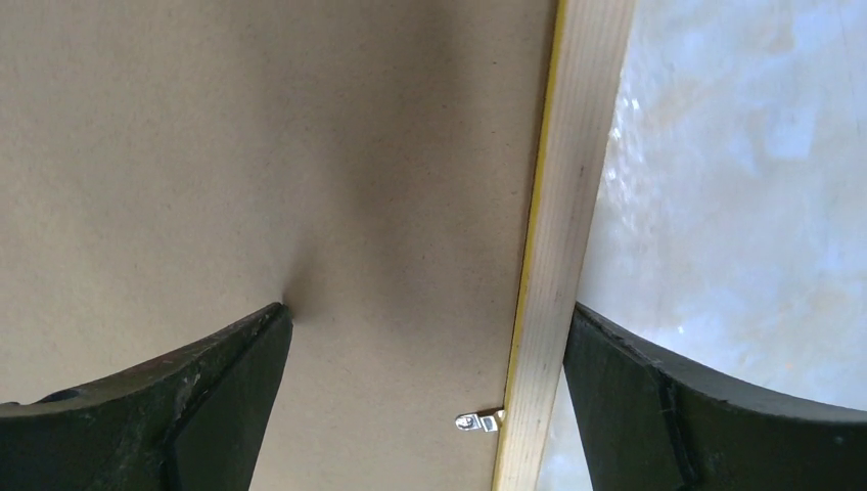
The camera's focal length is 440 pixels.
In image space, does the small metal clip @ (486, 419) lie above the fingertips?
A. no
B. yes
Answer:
A. no
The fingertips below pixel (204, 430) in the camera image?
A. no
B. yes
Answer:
A. no
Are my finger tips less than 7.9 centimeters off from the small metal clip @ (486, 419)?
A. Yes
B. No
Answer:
A. Yes
